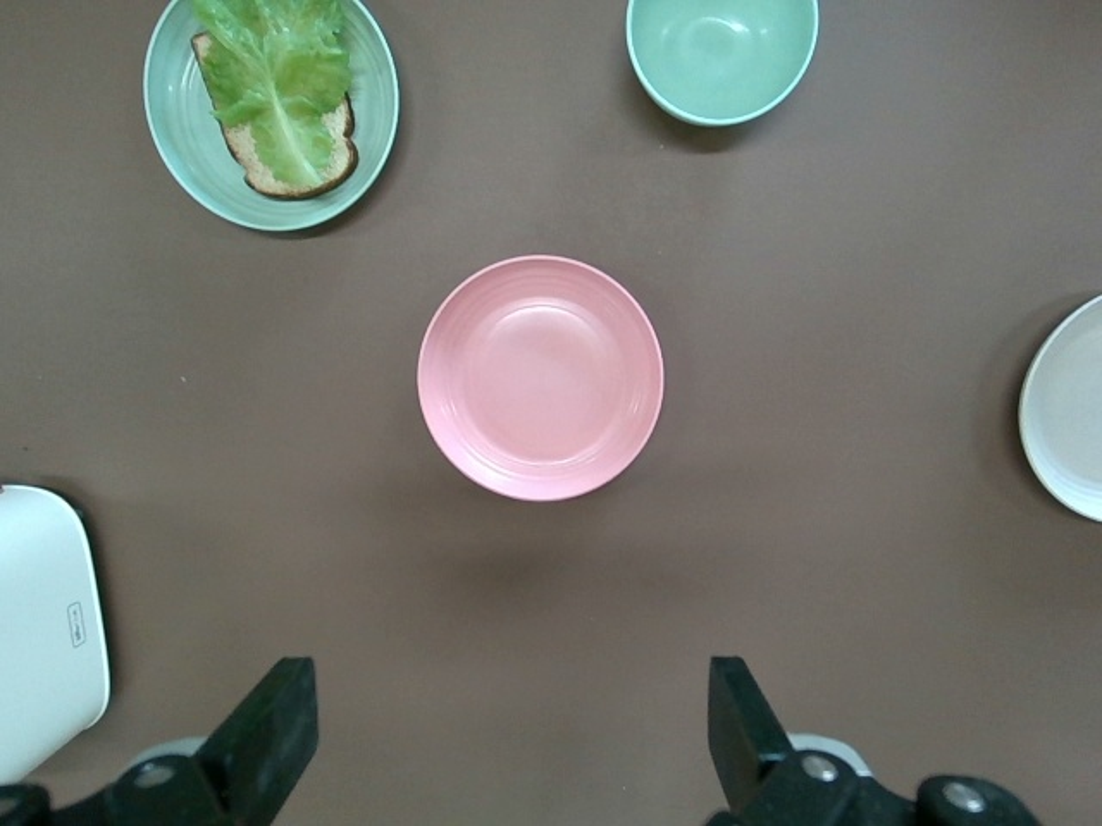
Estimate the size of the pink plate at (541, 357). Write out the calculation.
Actual size: about 19.7 cm
Opposite edges: (419, 378), (662, 378)
Apparent size = 662 - 419 = 243 px
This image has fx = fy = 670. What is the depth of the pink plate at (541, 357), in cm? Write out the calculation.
Distance from the camera = focal length * actual size / apparent size = 670 * 19.7 / 243 = 54.3 cm
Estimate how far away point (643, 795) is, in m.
0.613
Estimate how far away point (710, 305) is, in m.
0.551
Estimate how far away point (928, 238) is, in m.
0.535
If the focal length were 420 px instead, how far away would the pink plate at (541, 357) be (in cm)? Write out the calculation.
Distance from the camera = focal length * actual size / apparent size = 420 * 19.7 / 243 = 34.0 cm
